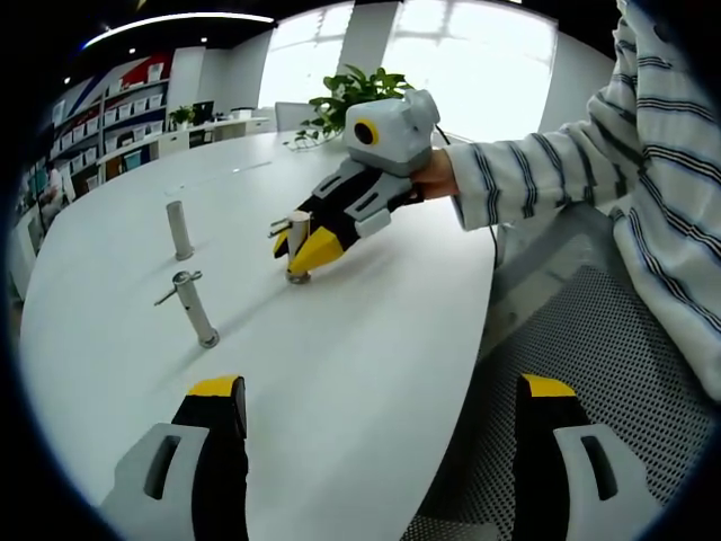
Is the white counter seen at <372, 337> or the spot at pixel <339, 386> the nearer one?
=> spot at pixel <339, 386>
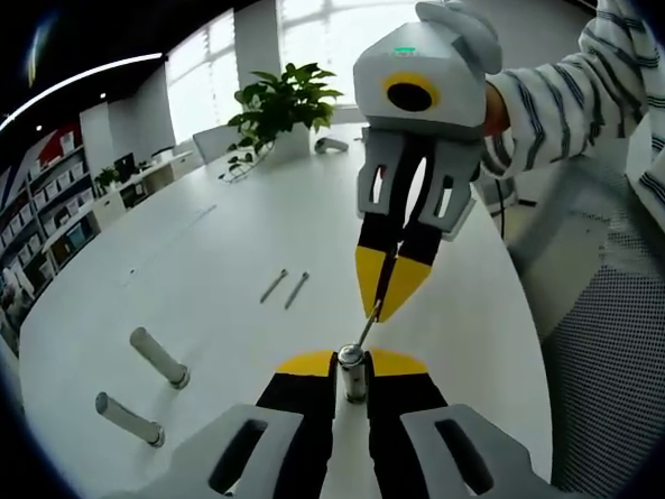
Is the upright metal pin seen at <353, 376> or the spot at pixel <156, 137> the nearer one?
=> upright metal pin seen at <353, 376>
